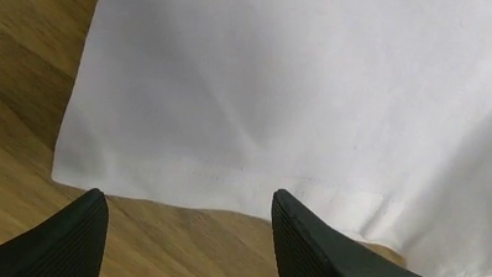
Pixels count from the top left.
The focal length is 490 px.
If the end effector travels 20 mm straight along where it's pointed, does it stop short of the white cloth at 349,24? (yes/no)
Yes.

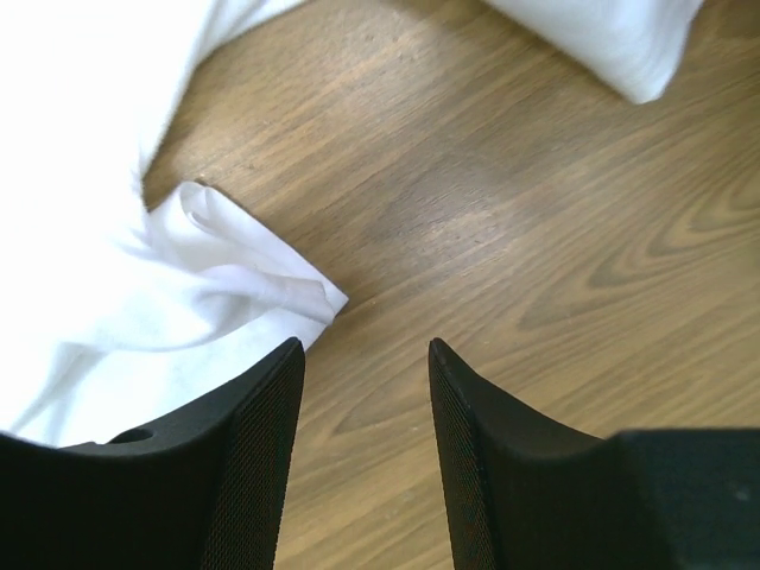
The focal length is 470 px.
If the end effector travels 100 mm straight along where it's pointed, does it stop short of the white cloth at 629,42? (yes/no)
No.

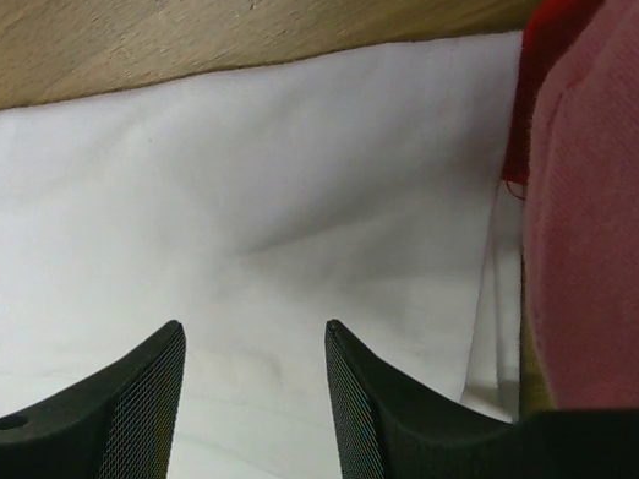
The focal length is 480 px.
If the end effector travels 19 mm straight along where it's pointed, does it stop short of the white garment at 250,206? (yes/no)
Yes.

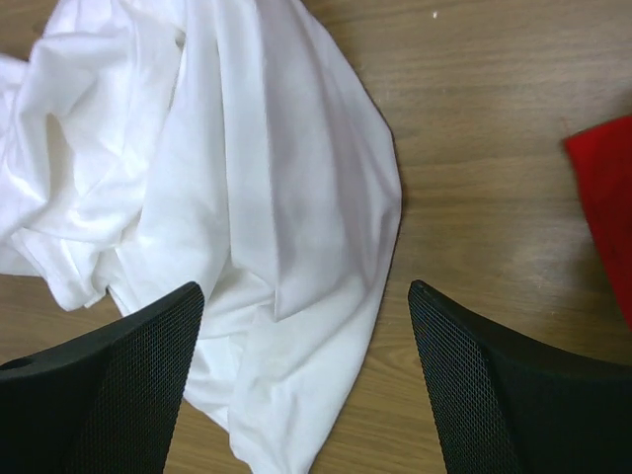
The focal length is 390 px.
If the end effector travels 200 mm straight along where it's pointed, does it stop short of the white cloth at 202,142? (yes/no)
No.

